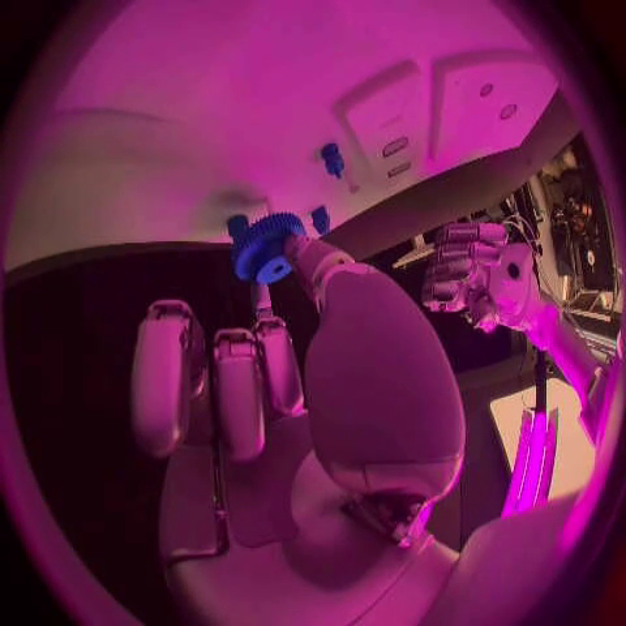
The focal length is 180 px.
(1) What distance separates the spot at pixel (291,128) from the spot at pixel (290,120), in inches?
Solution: 0.2in.
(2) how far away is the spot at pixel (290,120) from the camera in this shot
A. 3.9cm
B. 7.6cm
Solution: B
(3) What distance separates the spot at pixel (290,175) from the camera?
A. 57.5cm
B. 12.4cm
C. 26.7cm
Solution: B
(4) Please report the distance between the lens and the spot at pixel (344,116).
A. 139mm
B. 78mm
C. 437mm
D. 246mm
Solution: B
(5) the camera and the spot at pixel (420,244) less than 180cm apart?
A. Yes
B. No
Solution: A
